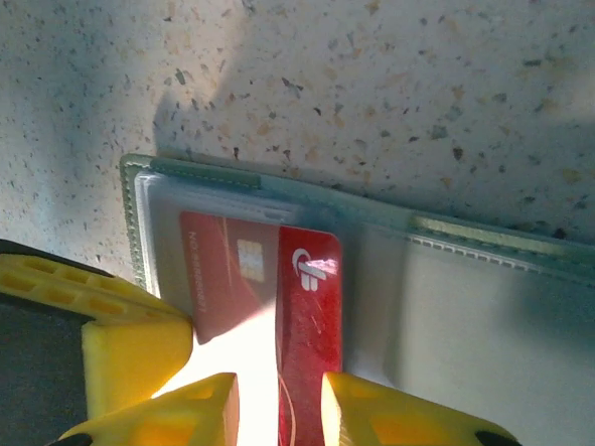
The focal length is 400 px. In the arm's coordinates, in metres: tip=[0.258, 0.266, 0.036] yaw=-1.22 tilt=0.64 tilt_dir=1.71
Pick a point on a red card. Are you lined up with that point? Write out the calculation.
Red card: at (308, 303)
Where the gripper would land, going straight down: (309, 364)
Gap right in the image ≈ -0.001 m
Gap up in the image ≈ 0.018 m
Image right, in the arm's axes = (cos(yaw), sin(yaw)) = (cos(-1.22), sin(-1.22)) = (0.344, -0.939)
Image up, in the arm's axes = (-sin(yaw), cos(yaw)) = (0.939, 0.344)
Move = gap right × image right + gap up × image up = -0.001 × (0.344, -0.939) + 0.018 × (0.939, 0.344) = (0.017, 0.007) m
Goal = tip + move = (0.258, 0.266) + (0.017, 0.007) = (0.275, 0.273) m
Distance to move = √(0.017² + 0.007²) = 0.018 m
Lined up (within 0.02 m)? 0.018 < 0.02, so yes
